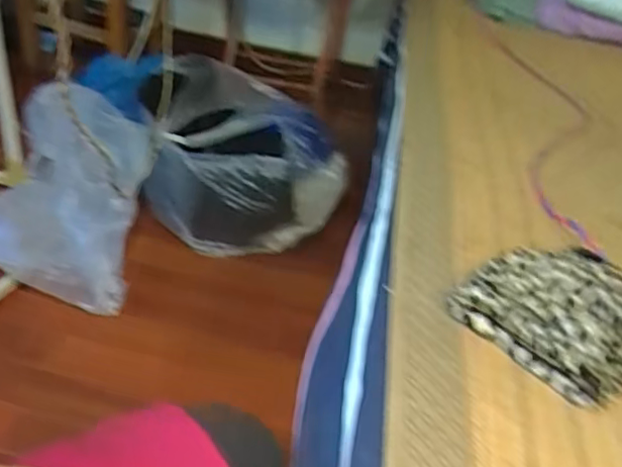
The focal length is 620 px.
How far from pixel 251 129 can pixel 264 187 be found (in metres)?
0.125

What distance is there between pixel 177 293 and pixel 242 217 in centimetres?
17.9

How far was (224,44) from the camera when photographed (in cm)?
147.9

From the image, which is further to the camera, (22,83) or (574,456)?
(22,83)

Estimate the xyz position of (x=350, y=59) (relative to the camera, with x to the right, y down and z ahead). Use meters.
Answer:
(0.105, -0.462, 1.639)

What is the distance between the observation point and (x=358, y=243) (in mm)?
602

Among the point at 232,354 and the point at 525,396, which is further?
the point at 232,354

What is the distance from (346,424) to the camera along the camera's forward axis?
1.421ft

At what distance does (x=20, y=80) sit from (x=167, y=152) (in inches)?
29.19

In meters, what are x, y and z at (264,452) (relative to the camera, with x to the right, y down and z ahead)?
(-0.031, 0.145, 0.408)

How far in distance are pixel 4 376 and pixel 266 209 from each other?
494mm

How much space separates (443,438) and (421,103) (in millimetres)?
561

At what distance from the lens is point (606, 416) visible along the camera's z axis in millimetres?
450

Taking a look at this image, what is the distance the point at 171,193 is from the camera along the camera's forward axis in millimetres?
1108

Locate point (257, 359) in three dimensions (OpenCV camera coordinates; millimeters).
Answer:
(-90, 212, 1035)

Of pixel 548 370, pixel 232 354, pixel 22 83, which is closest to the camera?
pixel 548 370

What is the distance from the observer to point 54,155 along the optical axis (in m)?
1.102

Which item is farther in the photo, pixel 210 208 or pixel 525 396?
pixel 210 208

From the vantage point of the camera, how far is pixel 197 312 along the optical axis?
3.501 ft

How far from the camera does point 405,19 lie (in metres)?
1.265

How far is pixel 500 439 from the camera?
1.363 feet

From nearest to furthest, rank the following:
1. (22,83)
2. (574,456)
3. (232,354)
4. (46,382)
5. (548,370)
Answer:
(574,456) < (548,370) < (46,382) < (232,354) < (22,83)

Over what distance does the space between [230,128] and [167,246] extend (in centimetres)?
24.5
